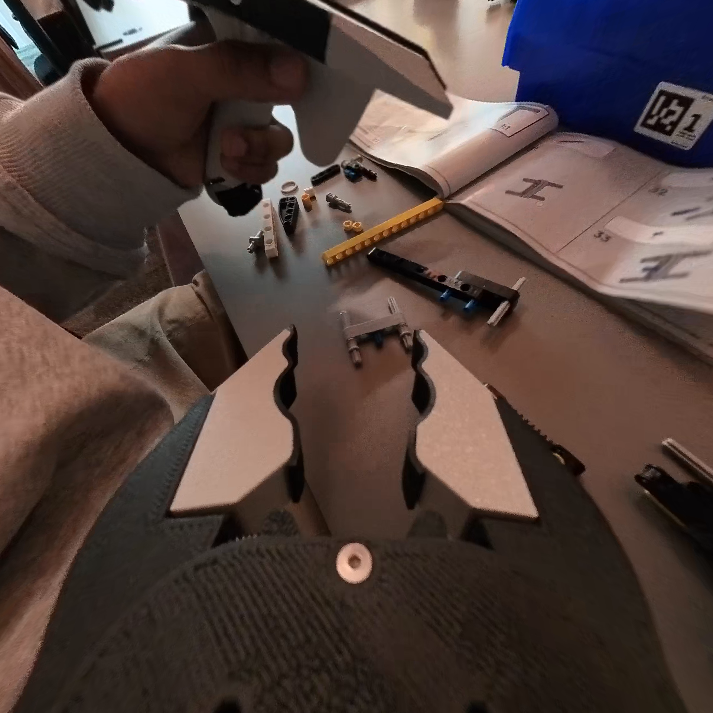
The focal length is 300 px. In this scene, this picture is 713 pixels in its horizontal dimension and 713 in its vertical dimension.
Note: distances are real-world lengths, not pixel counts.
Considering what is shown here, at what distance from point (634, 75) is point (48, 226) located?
39.2 cm

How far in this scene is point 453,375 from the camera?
10.0cm

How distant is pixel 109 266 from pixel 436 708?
0.939 feet

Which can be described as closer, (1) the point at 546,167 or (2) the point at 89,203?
(2) the point at 89,203

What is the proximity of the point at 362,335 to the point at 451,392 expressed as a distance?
96 mm

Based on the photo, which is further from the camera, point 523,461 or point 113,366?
point 113,366

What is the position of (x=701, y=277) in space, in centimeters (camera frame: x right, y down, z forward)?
(17.7, -4.0, 15.3)

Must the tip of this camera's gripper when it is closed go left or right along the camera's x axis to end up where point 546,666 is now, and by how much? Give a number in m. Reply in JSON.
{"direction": "right", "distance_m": 0.025}

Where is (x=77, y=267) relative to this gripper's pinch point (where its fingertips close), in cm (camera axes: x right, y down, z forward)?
(-19.9, -4.9, 6.1)

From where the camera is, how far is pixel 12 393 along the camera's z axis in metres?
0.13

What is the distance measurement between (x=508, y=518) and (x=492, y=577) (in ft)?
0.05

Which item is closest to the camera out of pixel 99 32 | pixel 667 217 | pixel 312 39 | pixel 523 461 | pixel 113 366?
pixel 523 461

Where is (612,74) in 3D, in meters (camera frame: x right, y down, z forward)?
(0.184, -0.203, 0.215)

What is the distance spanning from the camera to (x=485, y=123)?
247 millimetres

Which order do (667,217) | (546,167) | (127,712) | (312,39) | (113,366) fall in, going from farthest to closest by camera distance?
(546,167)
(667,217)
(113,366)
(312,39)
(127,712)

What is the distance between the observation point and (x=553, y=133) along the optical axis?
0.830ft

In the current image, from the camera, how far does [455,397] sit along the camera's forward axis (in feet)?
0.30

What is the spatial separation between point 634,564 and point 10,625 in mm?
232

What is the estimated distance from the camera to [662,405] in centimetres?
14.5

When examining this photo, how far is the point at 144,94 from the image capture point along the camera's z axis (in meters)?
0.15

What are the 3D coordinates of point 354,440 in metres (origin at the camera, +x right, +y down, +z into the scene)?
(-0.001, 0.044, 0.158)

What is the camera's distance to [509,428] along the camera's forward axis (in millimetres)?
80

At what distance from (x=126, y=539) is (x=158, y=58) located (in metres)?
0.20

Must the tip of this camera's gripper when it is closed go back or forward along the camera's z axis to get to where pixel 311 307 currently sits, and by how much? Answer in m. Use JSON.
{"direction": "forward", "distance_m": 0.054}

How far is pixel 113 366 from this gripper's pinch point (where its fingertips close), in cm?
13.9

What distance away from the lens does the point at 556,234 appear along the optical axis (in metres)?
0.20

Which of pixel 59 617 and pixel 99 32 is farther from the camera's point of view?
pixel 99 32
